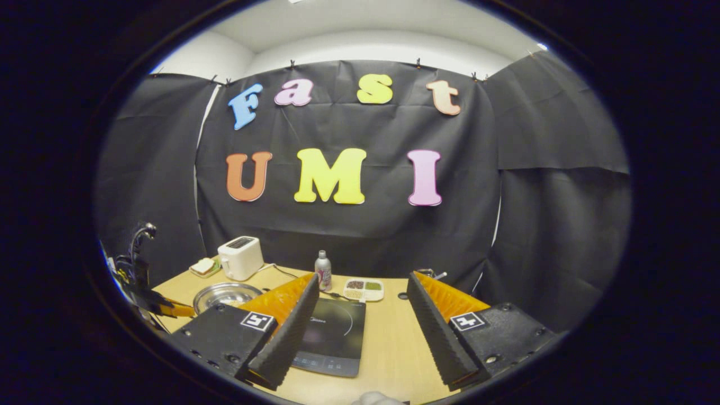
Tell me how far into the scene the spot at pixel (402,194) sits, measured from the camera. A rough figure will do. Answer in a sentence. The spot at pixel (402,194) has a depth from the camera of 85 cm.
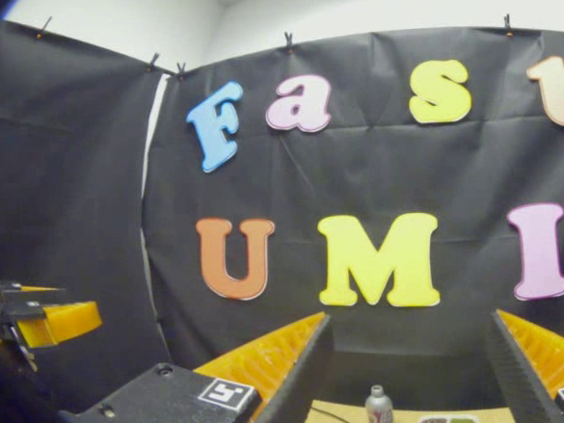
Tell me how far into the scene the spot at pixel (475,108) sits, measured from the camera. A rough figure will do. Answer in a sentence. The spot at pixel (475,108) has a depth from the camera of 78 cm.
